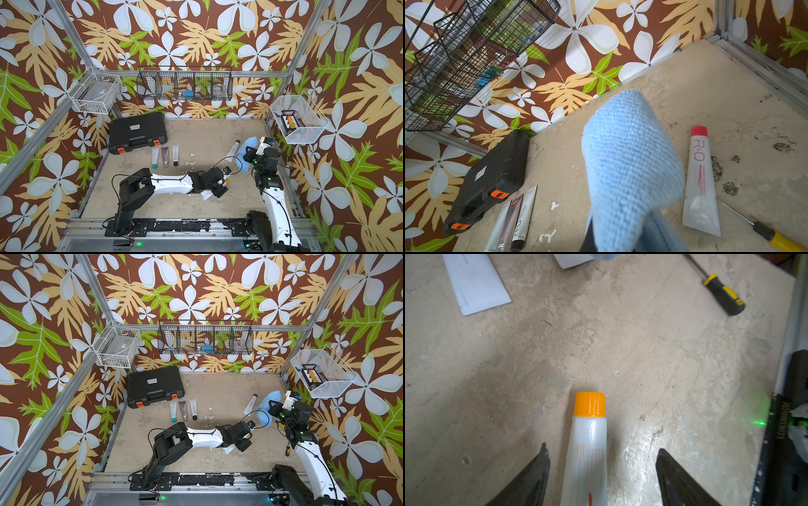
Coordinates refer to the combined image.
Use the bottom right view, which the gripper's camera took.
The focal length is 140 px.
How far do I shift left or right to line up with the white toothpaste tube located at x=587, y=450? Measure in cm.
left: 1.4
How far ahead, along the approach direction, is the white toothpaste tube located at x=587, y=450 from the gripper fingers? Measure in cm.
1.1
